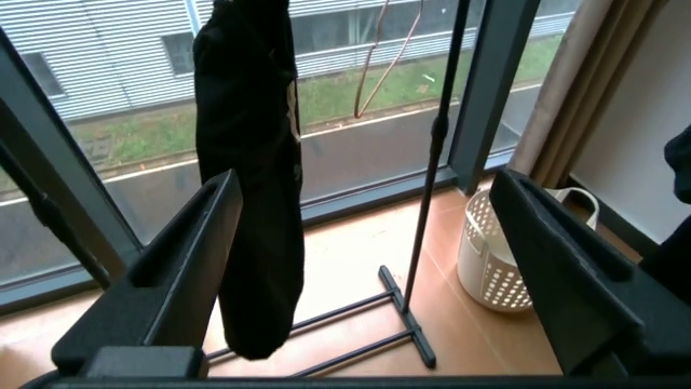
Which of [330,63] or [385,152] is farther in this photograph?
[385,152]

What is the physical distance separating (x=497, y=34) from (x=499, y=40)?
2.4cm

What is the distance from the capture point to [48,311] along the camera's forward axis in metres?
1.324

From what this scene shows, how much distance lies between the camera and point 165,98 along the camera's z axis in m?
1.093

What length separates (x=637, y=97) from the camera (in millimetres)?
1299

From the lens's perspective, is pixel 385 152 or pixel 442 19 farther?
pixel 385 152

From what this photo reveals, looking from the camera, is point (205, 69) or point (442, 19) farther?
point (442, 19)

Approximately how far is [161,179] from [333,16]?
2.672 feet

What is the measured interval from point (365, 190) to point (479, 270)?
61.5 cm

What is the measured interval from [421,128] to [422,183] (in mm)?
263

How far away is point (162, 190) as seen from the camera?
4.250 ft

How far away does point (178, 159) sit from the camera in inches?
48.83

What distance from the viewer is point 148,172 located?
1.231m

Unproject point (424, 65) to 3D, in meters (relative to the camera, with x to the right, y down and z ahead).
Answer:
(0.315, -0.478, 1.324)

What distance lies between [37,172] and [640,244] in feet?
6.798

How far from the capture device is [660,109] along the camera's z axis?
1243 millimetres

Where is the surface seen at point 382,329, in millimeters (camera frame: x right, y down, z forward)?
(145, 474, 1224)

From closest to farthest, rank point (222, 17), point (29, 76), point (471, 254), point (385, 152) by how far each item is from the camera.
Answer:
1. point (222, 17)
2. point (29, 76)
3. point (471, 254)
4. point (385, 152)

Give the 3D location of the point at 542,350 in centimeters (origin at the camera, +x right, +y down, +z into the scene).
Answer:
(69.1, 54.2, 119.5)

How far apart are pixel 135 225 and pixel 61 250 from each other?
263 millimetres

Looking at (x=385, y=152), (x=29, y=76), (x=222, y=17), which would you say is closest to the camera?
(x=222, y=17)

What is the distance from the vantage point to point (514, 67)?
1286 mm

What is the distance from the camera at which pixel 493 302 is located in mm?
1222
